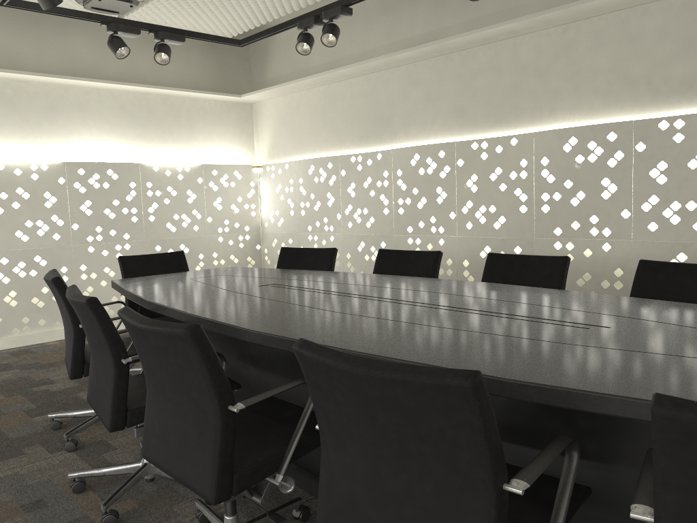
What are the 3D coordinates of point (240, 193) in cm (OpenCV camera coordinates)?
(-103, -65, 576)

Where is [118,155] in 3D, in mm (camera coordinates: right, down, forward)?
(-1945, -894, 5096)

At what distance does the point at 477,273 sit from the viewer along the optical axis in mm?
4098

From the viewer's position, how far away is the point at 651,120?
3.21 metres

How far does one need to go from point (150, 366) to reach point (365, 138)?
3.56 meters

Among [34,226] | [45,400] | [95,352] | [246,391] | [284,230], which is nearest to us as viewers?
[95,352]

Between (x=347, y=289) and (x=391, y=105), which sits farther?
(x=391, y=105)

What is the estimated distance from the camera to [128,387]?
2.20 m

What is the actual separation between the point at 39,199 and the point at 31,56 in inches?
43.5

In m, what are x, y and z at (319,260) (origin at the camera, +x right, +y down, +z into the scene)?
(-0.17, -0.01, 3.62)

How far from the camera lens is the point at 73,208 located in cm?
474

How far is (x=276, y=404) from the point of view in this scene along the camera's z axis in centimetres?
193

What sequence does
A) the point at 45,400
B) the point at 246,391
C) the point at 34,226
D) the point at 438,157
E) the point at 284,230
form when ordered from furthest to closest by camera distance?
the point at 284,230, the point at 34,226, the point at 438,157, the point at 45,400, the point at 246,391

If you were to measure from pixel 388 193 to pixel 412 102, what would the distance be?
0.70 meters

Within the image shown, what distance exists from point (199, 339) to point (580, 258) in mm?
2780

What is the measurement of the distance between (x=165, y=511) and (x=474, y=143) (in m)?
3.02

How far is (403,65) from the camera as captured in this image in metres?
4.50

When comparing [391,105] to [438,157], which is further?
[391,105]

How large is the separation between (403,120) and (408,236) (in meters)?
0.87

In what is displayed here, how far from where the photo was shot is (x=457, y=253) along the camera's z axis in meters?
4.22

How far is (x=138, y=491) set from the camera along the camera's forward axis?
220cm

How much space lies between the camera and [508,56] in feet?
12.7
